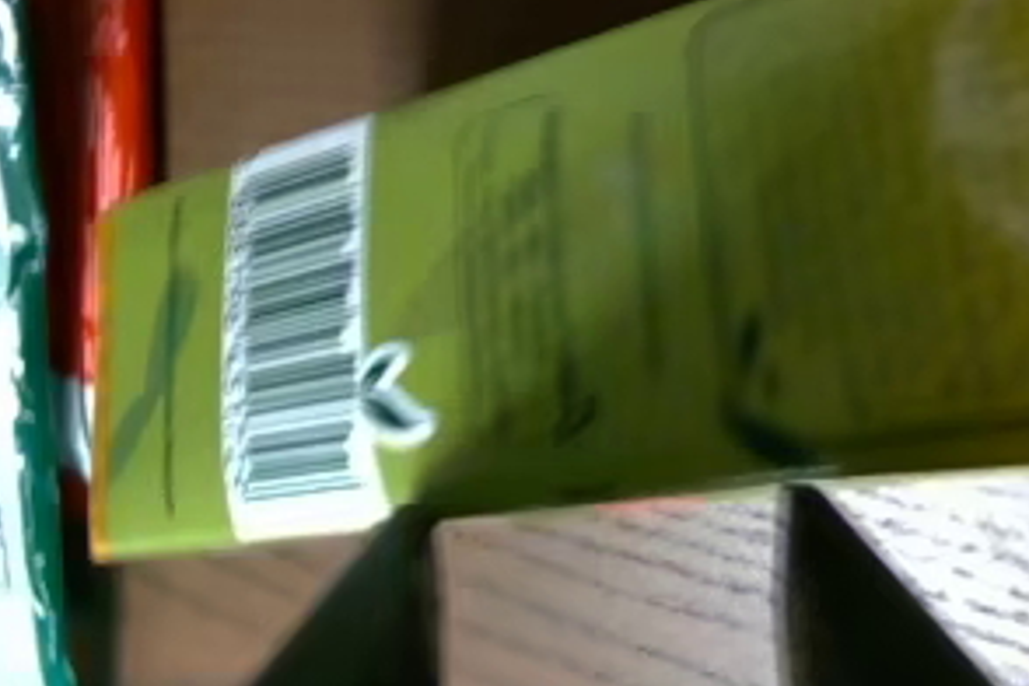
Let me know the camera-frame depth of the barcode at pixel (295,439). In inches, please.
4.6 inches
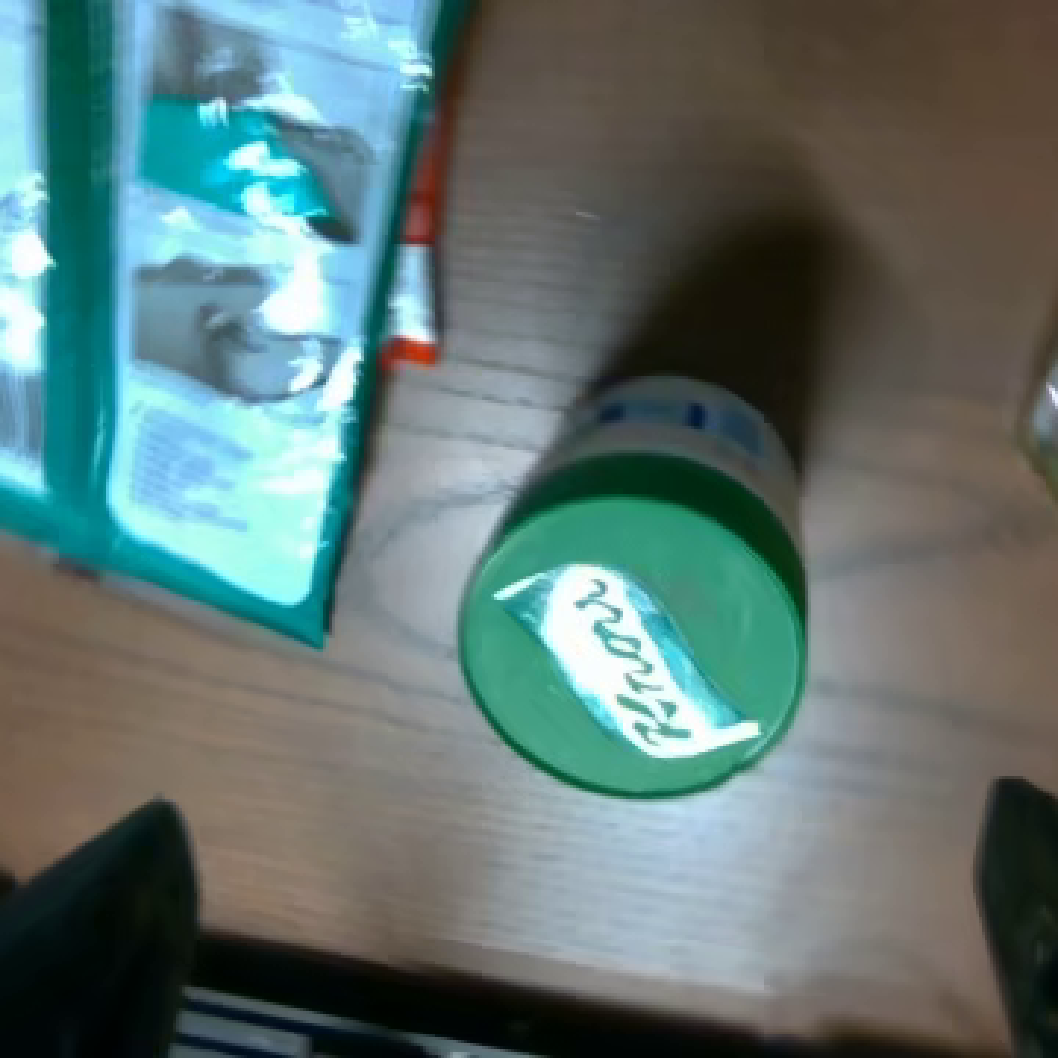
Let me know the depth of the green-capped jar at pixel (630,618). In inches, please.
6.6 inches
